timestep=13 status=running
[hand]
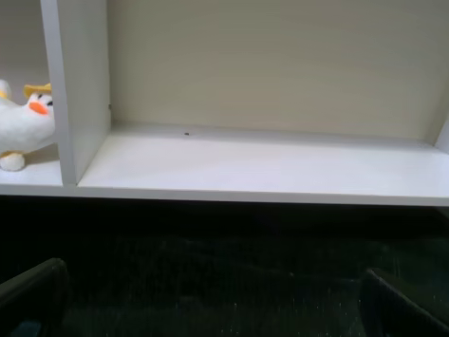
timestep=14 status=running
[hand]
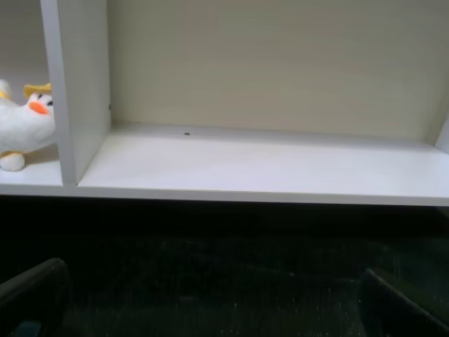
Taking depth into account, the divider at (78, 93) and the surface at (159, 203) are 20.5 centimetres apart.
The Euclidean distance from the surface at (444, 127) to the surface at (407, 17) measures 19.2 centimetres.
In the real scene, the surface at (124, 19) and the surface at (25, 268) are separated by 32.9 centimetres, point to point.
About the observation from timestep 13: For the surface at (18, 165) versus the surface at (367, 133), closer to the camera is the surface at (18, 165).
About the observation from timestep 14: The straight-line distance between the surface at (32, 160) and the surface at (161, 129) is 18.0 centimetres.
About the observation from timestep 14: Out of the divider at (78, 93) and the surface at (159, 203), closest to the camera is the divider at (78, 93).
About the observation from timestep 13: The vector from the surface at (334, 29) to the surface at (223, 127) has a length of 21.6 centimetres.
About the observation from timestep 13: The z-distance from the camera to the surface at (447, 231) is 46.5 centimetres.
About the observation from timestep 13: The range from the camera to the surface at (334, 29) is 45.1 centimetres.
